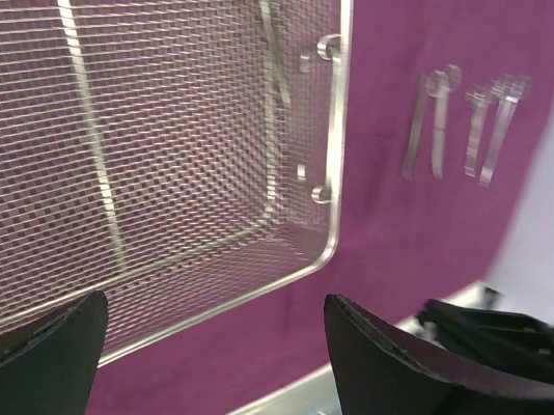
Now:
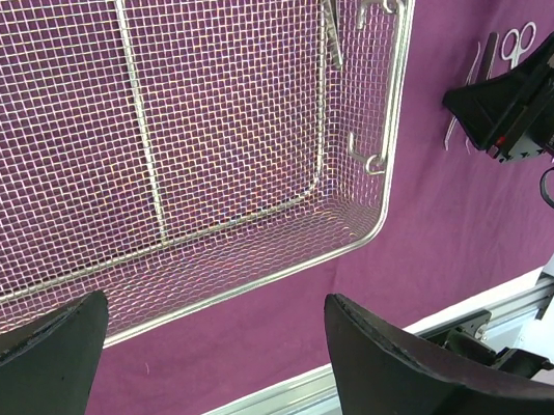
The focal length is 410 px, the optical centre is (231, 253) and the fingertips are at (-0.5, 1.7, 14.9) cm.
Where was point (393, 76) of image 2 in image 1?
[334, 114]
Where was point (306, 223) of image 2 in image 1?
[262, 250]
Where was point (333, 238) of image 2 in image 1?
[288, 263]
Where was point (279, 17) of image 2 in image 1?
[225, 61]
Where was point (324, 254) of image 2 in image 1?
[280, 279]
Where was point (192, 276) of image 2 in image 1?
[152, 306]
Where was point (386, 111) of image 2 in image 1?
[329, 146]
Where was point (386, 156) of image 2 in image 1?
[332, 186]
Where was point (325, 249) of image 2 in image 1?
[280, 274]
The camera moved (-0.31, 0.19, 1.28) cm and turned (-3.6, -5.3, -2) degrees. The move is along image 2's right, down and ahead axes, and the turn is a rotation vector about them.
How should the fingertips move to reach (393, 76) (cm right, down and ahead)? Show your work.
Match in image 1: (334, 114)
Lens distortion: small, but the point shifts too little to triangulate reliably
Depth ≈ 27.6 cm
Right of the camera ≈ 11.1 cm
Down from the camera ≈ -12.1 cm
From the fingertips = (right, down, depth) - fingertips = (11.1, -12.1, 27.6) - (-0.5, 1.7, 14.9) = (11.6, -13.8, 12.7) cm
If I closed now, would that point be between the fingertips? no
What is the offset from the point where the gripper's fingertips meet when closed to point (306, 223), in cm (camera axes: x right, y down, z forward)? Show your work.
Match in image 1: (262, 250)
Lens distortion: small
With the camera's turn undone = (262, 250) rotated by (3.6, 5.3, 2) degrees = (301, 226)
Disparity in x = 301 - 306 = -5 px, too small to triangulate
Depth ≈ 36.0 cm
Right of the camera = (x - centre x) * depth / focal length = (306 - 231) * 36.0 / 410 = 6.6 cm
Down from the camera = (y - centre y) * depth / focal length = (223 - 253) * 36.0 / 410 = -2.6 cm
From the fingertips = (right, down, depth) - fingertips = (6.6, -2.6, 36.0) - (-0.5, 1.7, 14.9) = (7.1, -4.3, 21.1) cm
If I closed now, would that point be between the fingertips? no
